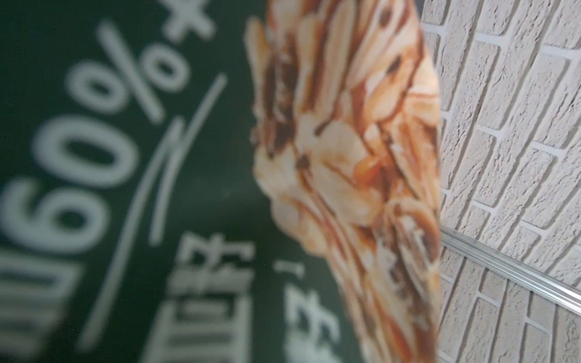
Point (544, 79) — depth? Somewhere near 389 millimetres.
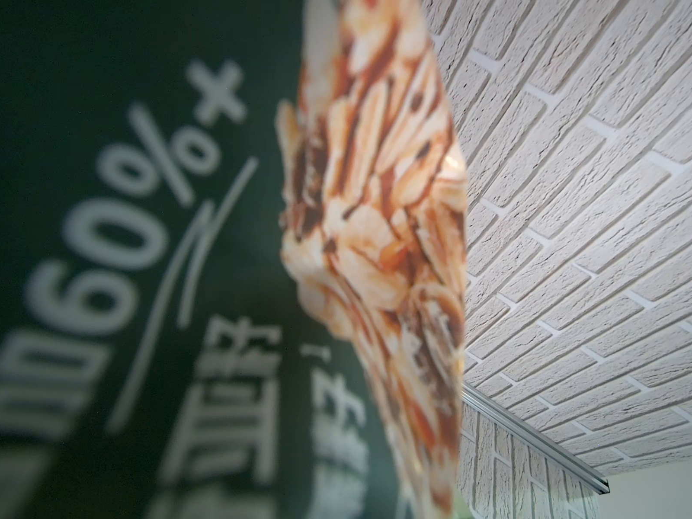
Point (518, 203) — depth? Somewhere near 502 millimetres.
